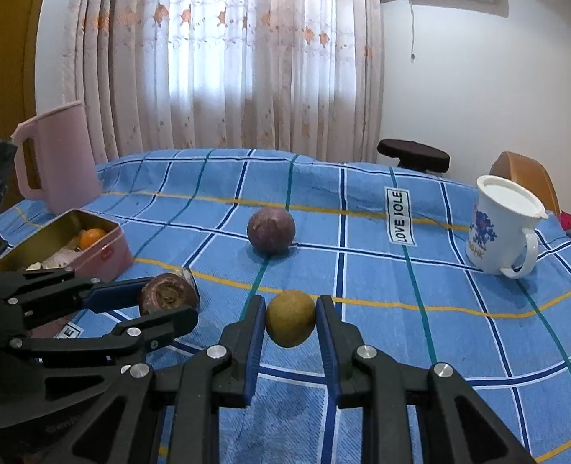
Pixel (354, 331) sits 0.089 metres from the camera.
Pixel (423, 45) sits 1.620 metres from the camera.
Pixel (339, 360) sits 0.072 metres from the camera.
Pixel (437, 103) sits 1.811 metres from the camera.
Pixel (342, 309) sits 0.203 metres from the camera.
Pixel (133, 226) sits 0.325 metres from the camera.
